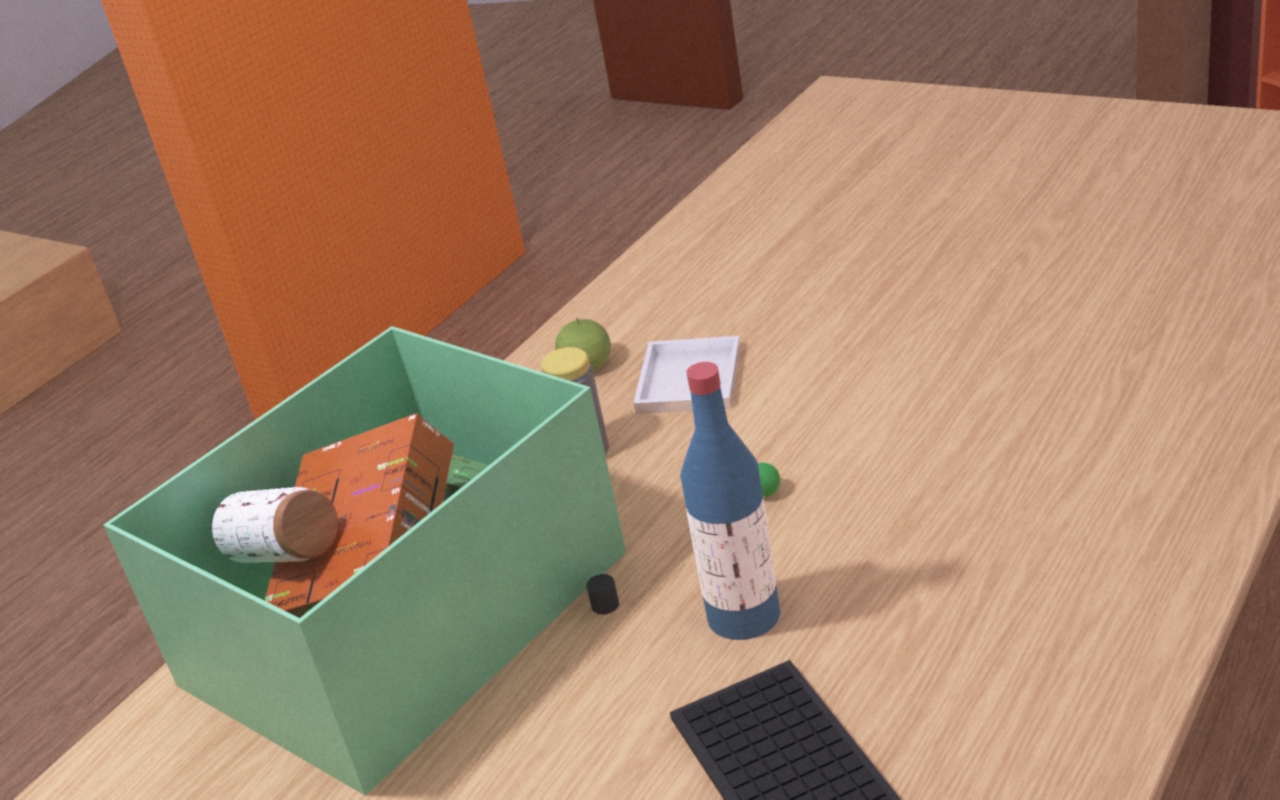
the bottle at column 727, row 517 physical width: 0.07 m
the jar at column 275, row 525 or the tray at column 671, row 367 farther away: the tray
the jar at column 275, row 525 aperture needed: 0.07 m
